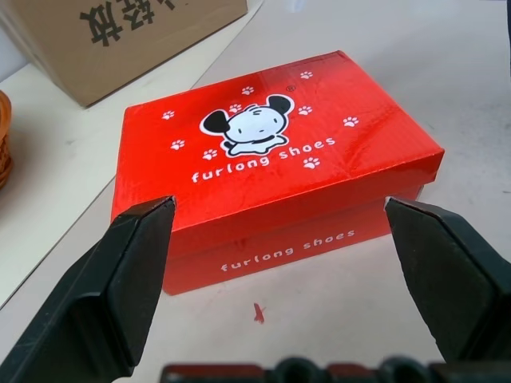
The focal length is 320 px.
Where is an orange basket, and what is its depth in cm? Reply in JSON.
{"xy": [5, 163], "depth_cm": 36.1}
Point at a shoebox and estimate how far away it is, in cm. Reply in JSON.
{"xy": [281, 159], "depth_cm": 19.2}
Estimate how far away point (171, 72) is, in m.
0.469
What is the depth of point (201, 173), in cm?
19.7
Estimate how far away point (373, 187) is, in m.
0.182
